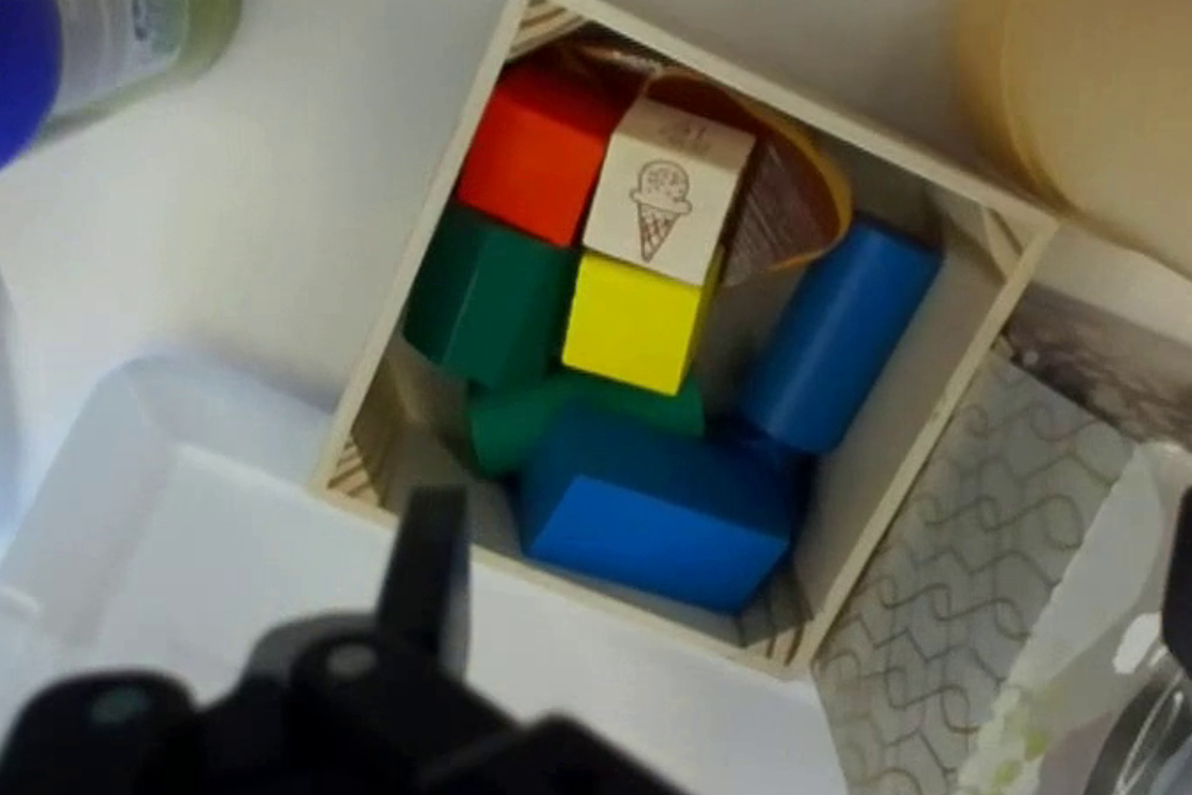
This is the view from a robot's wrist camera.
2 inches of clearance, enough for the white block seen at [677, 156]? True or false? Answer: True
